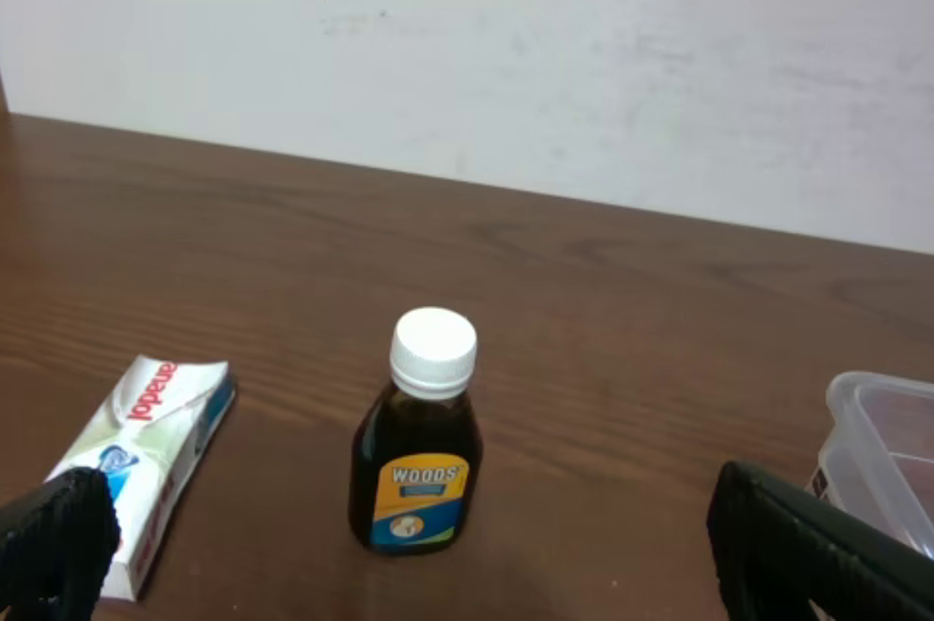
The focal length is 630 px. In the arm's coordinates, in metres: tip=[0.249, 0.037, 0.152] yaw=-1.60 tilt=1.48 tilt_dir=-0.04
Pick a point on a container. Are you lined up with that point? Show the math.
Container: pixel (915, 458)
Going straight down, the gripper lands: below the image
Offset right in the image ~ 0.220 m
Offset up in the image ~ 0.111 m
Image right, in the arm's axes = (cos(yaw), sin(yaw)) = (cos(-1.60), sin(-1.60)) = (-0.029, -1.000)
Image up, in the arm's axes = (-sin(yaw), cos(yaw)) = (1.000, -0.029)
Move = offset right * image right + offset up * image up = 0.220 * (-0.029, -1.000) + 0.111 * (1.000, -0.029) = (0.105, -0.223) m
New position = tip + move = (0.249, 0.037) + (0.105, -0.223) = (0.354, -0.186) m
Distance to move = sqrt(0.105**2 + (-0.223)**2) = 0.246 m
Lined up (within 0.02 m)? 0.246 >= 0.02, so no
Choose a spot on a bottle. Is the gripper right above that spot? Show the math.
Bottle: pixel (417, 448)
Going straight down, the gripper lands: below the image
Offset right in the image ~ 0.018 m
Offset up in the image ~ 0.101 m
Image right, in the arm's axes = (cos(yaw), sin(yaw)) = (cos(-1.60), sin(-1.60)) = (-0.029, -1.000)
Image up, in the arm's axes = (-sin(yaw), cos(yaw)) = (1.000, -0.029)
Move = offset right * image right + offset up * image up = 0.018 * (-0.029, -1.000) + 0.101 * (1.000, -0.029) = (0.100, -0.021) m
New position = tip + move = (0.249, 0.037) + (0.100, -0.021) = (0.349, 0.016) m
Distance to move = sqrt(0.100**2 + (-0.021)**2) = 0.102 m
Lined up (within 0.02 m)? 0.102 >= 0.02, so no
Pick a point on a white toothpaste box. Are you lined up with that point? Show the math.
White toothpaste box: pixel (147, 434)
Going straight down, the gripper lands: below the image
Offset right in the image ~ -0.096 m
Offset up in the image ~ 0.132 m
Image right, in the arm's axes = (cos(yaw), sin(yaw)) = (cos(-1.60), sin(-1.60)) = (-0.029, -1.000)
Image up, in the arm's axes = (-sin(yaw), cos(yaw)) = (1.000, -0.029)
Move = offset right * image right + offset up * image up = -0.096 * (-0.029, -1.000) + 0.132 * (1.000, -0.029) = (0.135, 0.092) m
New position = tip + move = (0.249, 0.037) + (0.135, 0.092) = (0.384, 0.129) m
Distance to move = sqrt(0.135**2 + 0.092**2) = 0.163 m
Lined up (within 0.02 m)? 0.163 >= 0.02, so no
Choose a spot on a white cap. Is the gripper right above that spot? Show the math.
White cap: pixel (435, 332)
Going straight down, the gripper lands: below the image
Offset right in the image ~ 0.019 m
Offset up in the image ~ 0.115 m
Image right, in the arm's axes = (cos(yaw), sin(yaw)) = (cos(-1.60), sin(-1.60)) = (-0.029, -1.000)
Image up, in the arm's axes = (-sin(yaw), cos(yaw)) = (1.000, -0.029)
Move = offset right * image right + offset up * image up = 0.019 * (-0.029, -1.000) + 0.115 * (1.000, -0.029) = (0.114, -0.022) m
New position = tip + move = (0.249, 0.037) + (0.114, -0.022) = (0.363, 0.015) m
Distance to move = sqrt(0.114**2 + (-0.022)**2) = 0.116 m
Lined up (within 0.02 m)? 0.116 >= 0.02, so no
